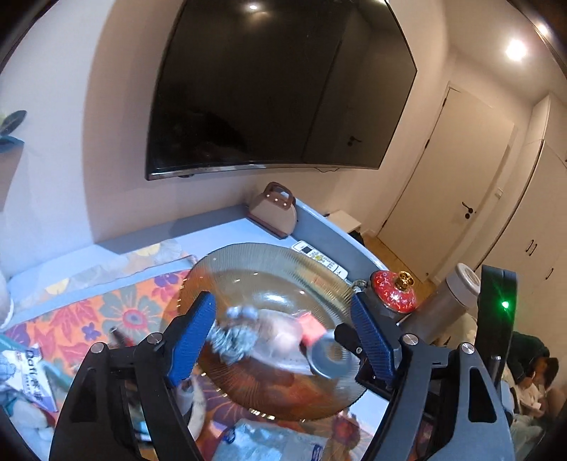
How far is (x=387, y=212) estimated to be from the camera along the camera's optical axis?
2.383 meters

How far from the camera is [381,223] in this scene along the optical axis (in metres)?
2.516

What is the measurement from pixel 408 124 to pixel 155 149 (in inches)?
65.50

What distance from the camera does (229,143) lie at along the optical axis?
29.7cm

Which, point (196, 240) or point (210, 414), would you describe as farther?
point (196, 240)

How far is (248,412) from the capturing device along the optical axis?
197mm

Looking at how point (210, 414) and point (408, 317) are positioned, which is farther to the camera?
point (408, 317)

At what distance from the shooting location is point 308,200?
860 millimetres

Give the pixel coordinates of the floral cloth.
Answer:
(88, 319)

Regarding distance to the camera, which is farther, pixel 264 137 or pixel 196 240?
pixel 196 240

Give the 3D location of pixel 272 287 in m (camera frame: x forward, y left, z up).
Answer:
(0.377, 0.015, -0.089)

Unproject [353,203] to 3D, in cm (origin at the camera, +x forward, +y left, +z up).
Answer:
(134.0, -46.7, 21.7)

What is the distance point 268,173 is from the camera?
1.903 ft

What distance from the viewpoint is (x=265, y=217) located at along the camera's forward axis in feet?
1.678

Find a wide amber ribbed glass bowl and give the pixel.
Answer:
(269, 251)

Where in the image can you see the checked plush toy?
[237, 333]

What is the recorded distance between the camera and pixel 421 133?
1.623 m

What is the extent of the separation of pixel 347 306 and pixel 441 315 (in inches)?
6.62

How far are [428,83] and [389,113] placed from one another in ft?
3.786

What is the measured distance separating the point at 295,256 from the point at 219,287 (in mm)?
149
